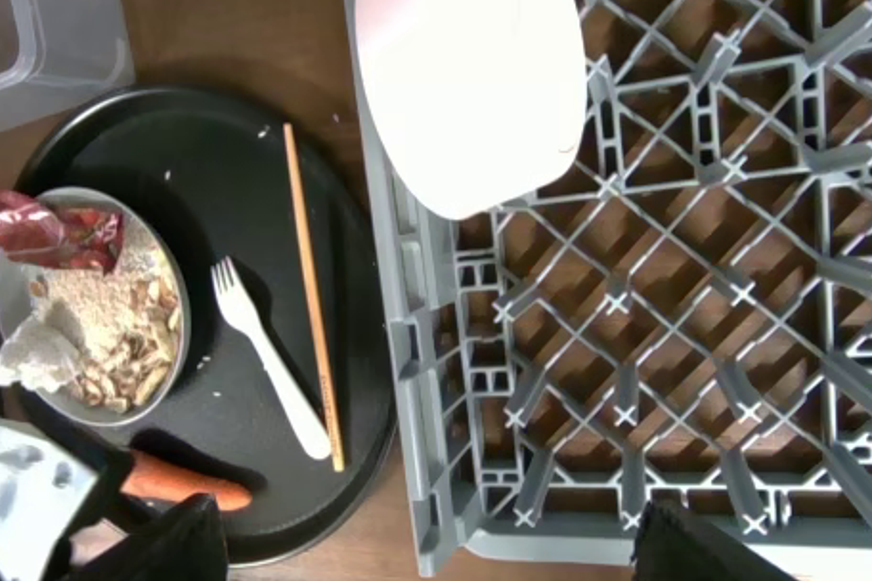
<question>Would the chopstick at <289, 138> appear on the left or right if this photo were shown unmirrored?</question>
<answer>left</answer>
<question>If I add a logo on one half, which half makes it overlap the fork at <238, 310>, left or right?</question>
<answer>left</answer>
